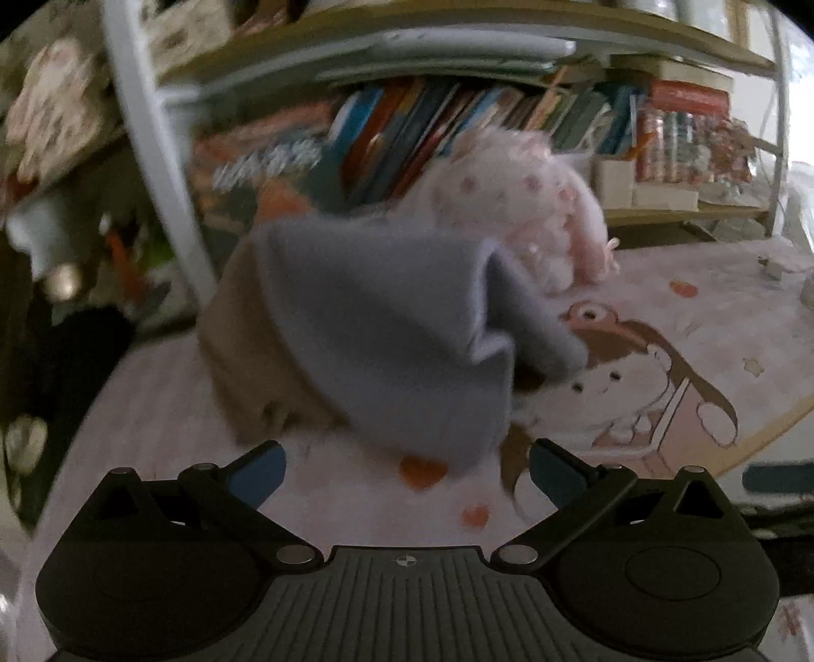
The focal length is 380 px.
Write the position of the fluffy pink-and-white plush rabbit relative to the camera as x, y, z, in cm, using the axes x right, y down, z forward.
[11.5, -14.1, 33.1]
